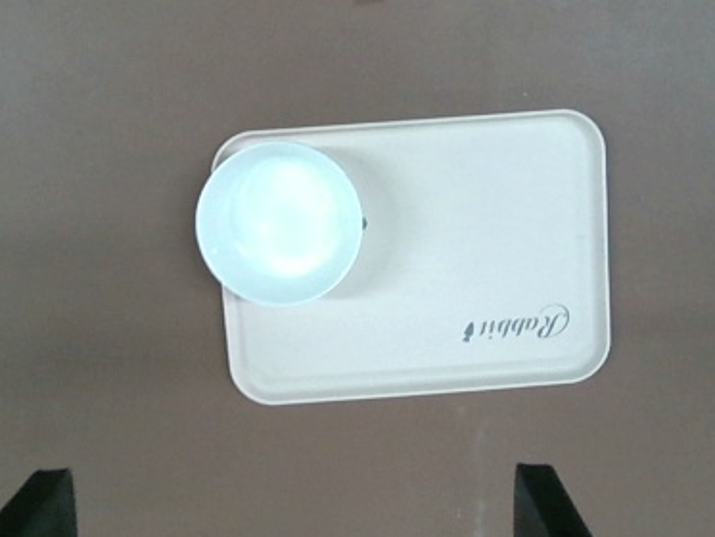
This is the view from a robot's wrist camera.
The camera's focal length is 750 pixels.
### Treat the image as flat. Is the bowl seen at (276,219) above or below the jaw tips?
above

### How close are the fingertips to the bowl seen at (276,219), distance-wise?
16.1 inches

